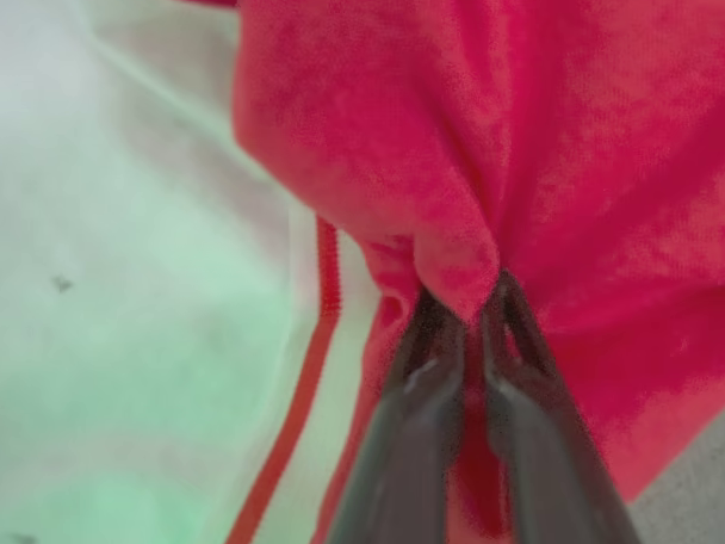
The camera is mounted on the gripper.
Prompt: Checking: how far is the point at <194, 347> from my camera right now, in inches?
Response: 4.6 inches

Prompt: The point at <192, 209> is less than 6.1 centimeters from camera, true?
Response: no

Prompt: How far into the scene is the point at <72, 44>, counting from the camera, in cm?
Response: 10.2 centimeters

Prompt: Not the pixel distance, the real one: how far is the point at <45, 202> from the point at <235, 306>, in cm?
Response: 3.6 centimeters

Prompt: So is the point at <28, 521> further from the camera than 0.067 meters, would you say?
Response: yes

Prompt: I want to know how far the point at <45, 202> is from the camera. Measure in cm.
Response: 10.8 centimeters

